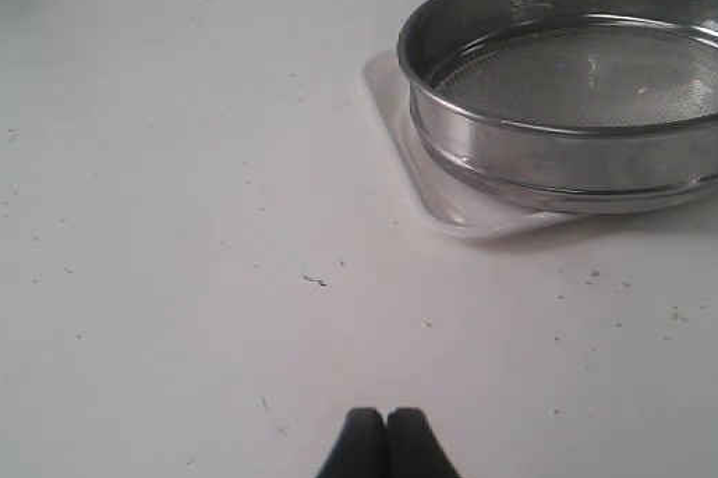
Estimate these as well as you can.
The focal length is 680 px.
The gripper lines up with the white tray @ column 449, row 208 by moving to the right.
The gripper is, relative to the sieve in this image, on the left.
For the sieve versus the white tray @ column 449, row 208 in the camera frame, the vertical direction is up.
